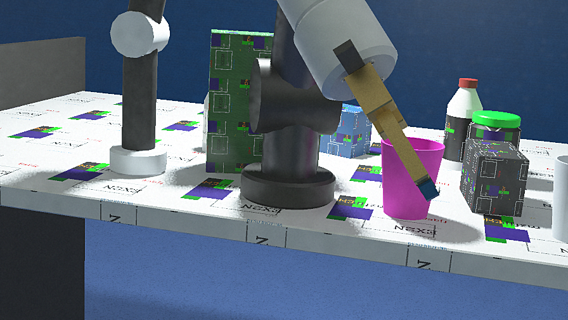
1. Is the distance from the camera to the spot at pixel (x=565, y=237) smaller than the distance from the camera to the bottle at pixel (x=459, y=123)? (yes/no)
Yes.
2. What's the depth of the box at pixel (x=494, y=177) in this frame, in centimetres? Digits only.
95.3
3. What depth would a depth sensor at the camera report for the cup at pixel (x=401, y=183), in centimetres? Digits only.
90.2
4. Now determine: the spot at pixel (x=560, y=153) or the spot at pixel (x=467, y=135), which is farther from the camera?
spot at pixel (x=560, y=153)
5. what is distance of the spot at pixel (x=485, y=113) to the camera
I need it in centimetres. Digits only.
114.1
